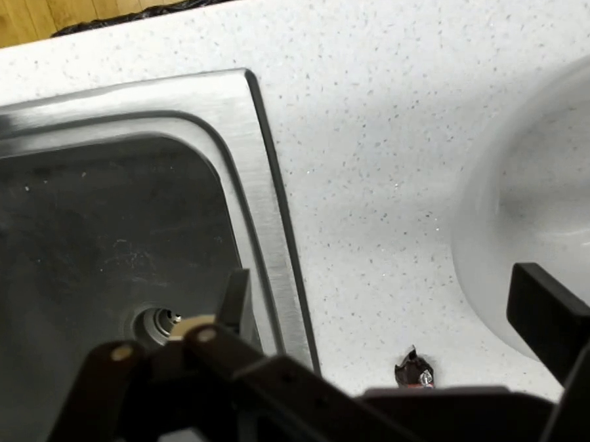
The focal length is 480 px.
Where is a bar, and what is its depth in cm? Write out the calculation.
Pixel: (415, 372)
Opposite edges: (394, 366), (431, 366)
Span in pixels = 431 - 394 = 37 px
Real span: about 3.2 cm
Depth = focal length * real span / span in pixels = 480 * 3.2 / 37 = 41.5 cm
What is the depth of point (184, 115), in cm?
35.5
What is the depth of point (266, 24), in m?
0.328
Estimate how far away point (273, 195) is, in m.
0.376
